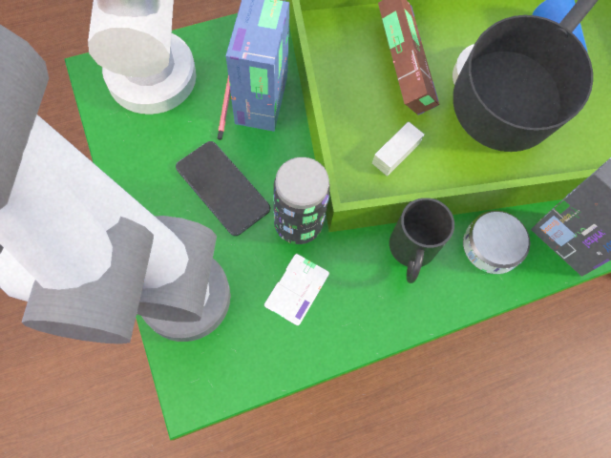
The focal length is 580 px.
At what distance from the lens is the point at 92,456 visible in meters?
1.356

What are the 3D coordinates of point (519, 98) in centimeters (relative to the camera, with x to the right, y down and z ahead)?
(32.5, -19.8, 87.8)

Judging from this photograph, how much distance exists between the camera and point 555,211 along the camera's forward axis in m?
0.766

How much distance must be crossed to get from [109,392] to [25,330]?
10.68 inches

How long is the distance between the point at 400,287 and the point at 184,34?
20.78 inches

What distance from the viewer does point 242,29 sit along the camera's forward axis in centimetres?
73.9

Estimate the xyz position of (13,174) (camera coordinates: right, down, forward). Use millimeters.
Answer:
(-188, -35, 372)

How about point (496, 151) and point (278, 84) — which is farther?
point (496, 151)

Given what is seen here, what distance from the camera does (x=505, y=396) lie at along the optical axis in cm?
144.9

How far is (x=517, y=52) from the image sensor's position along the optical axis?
0.892 m

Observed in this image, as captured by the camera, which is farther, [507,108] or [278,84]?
[507,108]

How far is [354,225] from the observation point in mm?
813

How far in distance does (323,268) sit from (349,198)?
0.368 ft

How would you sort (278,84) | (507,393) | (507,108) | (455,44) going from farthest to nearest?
1. (507,393)
2. (455,44)
3. (507,108)
4. (278,84)

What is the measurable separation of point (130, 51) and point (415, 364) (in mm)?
1049

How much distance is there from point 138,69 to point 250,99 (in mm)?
156

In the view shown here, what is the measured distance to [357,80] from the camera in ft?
2.989

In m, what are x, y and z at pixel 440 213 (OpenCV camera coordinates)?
(0.179, -0.021, 0.765)

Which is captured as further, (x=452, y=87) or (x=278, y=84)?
(x=452, y=87)

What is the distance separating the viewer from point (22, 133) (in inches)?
14.63

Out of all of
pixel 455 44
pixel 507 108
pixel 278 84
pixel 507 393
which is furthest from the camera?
pixel 507 393

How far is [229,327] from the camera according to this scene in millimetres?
766

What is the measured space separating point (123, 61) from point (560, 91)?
2.088 feet
